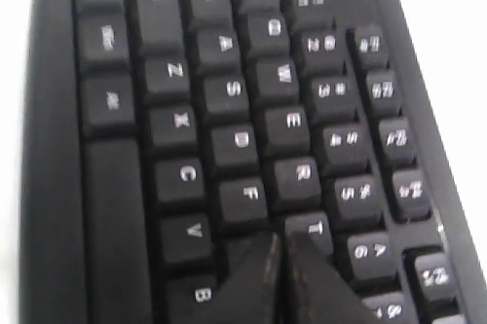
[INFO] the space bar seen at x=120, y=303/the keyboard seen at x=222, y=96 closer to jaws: space bar
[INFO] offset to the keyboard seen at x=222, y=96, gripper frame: left: 0.020 m; up: 0.035 m; forward: 0.062 m
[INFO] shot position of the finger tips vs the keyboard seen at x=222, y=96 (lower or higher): lower
